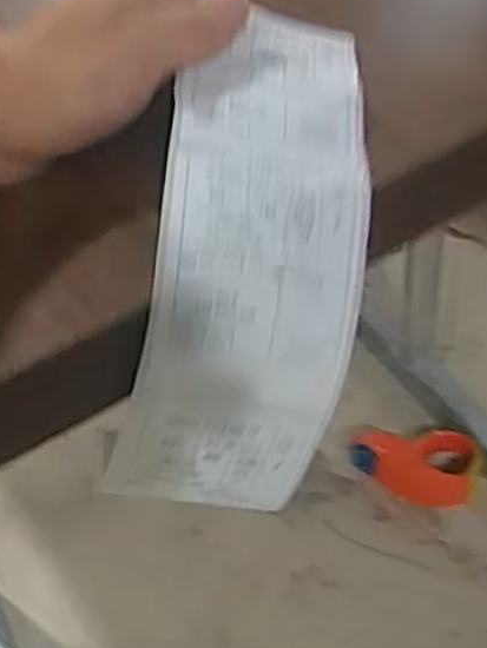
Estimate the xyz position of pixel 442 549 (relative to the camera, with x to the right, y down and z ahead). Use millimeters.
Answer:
(266, 300, 1137)

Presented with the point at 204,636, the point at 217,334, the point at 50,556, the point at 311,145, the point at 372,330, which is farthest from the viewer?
the point at 372,330

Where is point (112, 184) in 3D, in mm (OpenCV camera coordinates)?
(-55, -58, 372)

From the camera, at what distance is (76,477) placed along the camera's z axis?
1.290 meters

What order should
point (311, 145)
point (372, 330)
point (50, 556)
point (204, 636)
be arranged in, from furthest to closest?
point (372, 330), point (50, 556), point (204, 636), point (311, 145)

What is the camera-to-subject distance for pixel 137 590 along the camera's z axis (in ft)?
3.819

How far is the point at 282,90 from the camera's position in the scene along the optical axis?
0.390 meters

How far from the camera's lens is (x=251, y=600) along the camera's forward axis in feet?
3.697

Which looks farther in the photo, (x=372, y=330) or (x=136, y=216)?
(x=372, y=330)

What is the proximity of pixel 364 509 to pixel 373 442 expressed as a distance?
96mm

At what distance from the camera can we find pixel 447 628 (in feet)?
3.462

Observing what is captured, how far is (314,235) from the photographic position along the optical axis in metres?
0.345

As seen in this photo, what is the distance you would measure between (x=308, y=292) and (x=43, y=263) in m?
0.104

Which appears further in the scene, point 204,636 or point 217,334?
point 204,636

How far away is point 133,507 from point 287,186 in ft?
3.229

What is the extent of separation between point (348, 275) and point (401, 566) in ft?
2.860

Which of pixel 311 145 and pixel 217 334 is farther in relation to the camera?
pixel 311 145

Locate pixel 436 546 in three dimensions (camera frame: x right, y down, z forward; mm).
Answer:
(259, 297, 1144)

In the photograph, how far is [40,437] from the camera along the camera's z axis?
320mm

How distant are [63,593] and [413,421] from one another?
22.16 inches

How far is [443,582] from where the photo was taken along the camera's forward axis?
1.105 metres

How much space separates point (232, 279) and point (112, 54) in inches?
4.36

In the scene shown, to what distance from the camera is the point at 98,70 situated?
362mm
